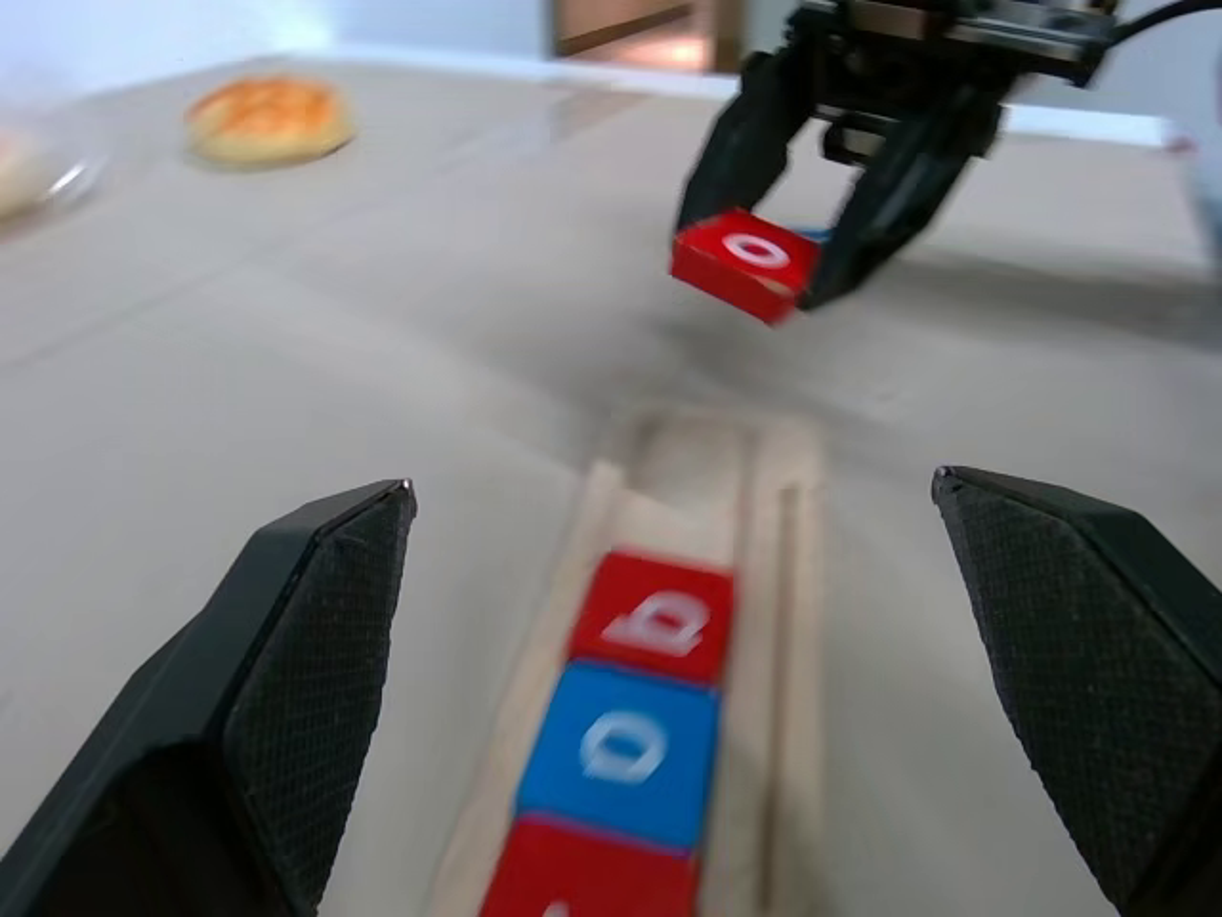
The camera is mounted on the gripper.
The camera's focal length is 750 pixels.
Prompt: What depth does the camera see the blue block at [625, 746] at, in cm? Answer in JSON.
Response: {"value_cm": 13.5}

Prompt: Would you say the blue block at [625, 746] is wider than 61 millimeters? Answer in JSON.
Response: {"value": false}

